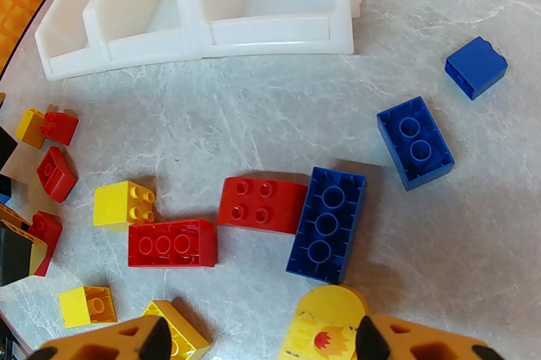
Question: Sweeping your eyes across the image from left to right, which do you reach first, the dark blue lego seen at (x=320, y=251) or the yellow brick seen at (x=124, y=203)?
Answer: the yellow brick

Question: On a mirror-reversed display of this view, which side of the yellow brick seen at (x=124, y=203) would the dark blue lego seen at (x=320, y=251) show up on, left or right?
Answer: left

